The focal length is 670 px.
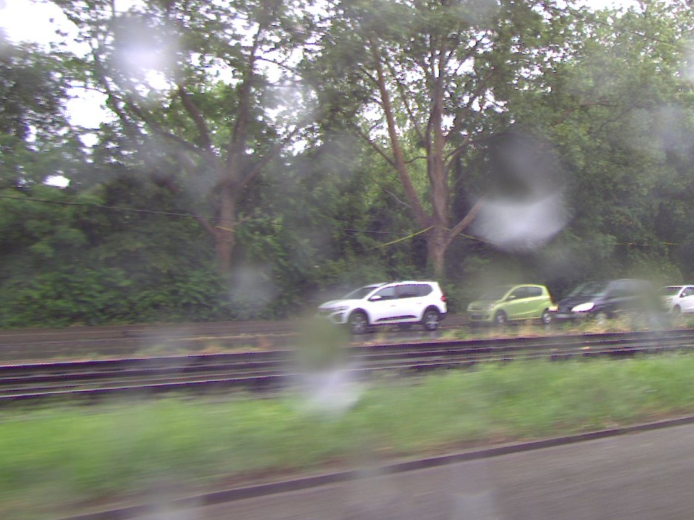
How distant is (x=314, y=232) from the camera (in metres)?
28.2

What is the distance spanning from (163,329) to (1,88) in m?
16.6

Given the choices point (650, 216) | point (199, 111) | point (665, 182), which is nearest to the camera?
point (199, 111)

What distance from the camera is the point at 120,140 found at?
2347 centimetres

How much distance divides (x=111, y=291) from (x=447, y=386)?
1893 cm

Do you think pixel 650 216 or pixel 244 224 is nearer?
pixel 244 224

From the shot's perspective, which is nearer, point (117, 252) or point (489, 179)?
point (117, 252)

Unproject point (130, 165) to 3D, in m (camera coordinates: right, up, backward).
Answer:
(-7.42, 3.17, -23.92)

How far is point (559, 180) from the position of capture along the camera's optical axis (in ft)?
126

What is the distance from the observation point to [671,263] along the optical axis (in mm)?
38453

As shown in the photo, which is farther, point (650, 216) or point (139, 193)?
point (650, 216)

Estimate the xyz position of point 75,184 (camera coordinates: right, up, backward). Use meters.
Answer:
(-9.77, 2.62, -25.19)

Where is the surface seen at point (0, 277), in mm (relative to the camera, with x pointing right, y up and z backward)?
(-10980, -546, -22353)

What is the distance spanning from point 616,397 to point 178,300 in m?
19.8

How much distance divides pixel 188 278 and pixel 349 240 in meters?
7.32

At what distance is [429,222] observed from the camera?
31974 mm

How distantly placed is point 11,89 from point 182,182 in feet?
43.4

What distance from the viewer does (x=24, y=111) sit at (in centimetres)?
3717

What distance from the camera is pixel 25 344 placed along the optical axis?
22127 millimetres

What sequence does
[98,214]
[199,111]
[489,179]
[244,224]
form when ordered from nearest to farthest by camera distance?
[98,214], [244,224], [199,111], [489,179]

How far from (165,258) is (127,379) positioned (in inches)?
615

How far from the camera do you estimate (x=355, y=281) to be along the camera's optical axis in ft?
90.1

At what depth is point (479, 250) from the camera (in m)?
33.5
